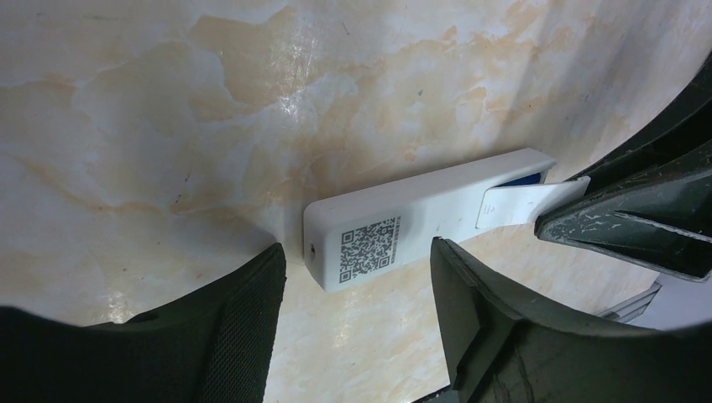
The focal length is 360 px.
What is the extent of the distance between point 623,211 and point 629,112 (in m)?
0.136

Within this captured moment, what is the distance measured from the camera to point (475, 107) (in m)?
0.177

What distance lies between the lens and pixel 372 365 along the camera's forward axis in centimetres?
23.9

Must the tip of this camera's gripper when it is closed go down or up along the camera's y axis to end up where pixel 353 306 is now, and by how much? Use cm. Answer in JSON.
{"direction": "down", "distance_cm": 3.8}

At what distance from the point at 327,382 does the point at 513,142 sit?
0.181m

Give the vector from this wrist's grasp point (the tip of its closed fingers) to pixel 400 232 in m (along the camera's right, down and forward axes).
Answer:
(0.017, -0.006, 0.005)

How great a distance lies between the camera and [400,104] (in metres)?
0.151

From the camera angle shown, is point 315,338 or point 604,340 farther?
point 315,338

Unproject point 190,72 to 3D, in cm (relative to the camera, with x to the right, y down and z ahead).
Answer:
(-5.0, -3.7, 10.4)

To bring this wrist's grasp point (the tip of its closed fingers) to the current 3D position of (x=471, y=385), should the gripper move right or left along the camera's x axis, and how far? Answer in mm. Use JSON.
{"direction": "right", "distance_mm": 30}

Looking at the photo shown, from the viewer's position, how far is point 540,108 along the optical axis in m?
0.208

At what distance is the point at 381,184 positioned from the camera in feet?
0.545

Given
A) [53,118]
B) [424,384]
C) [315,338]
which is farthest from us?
[424,384]

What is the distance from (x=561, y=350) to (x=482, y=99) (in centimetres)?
14.3

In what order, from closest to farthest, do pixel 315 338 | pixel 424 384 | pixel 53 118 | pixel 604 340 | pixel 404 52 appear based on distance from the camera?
pixel 604 340, pixel 53 118, pixel 404 52, pixel 315 338, pixel 424 384

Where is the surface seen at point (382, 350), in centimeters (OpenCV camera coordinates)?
(1.3, 9.8, 23.7)

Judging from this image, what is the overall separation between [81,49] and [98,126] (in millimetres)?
20

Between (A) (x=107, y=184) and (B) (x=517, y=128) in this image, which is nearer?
(A) (x=107, y=184)

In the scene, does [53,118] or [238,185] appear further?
[238,185]

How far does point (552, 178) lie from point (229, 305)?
243 millimetres

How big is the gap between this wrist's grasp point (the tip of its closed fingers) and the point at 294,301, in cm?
4.8

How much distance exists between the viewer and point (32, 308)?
0.360 ft

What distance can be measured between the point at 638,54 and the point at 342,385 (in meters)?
0.294

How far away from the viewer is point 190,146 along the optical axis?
113mm

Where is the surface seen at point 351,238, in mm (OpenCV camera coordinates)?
(-4, 14, 140)

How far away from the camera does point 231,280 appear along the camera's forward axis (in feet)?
0.334

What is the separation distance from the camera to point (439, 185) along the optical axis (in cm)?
16.3
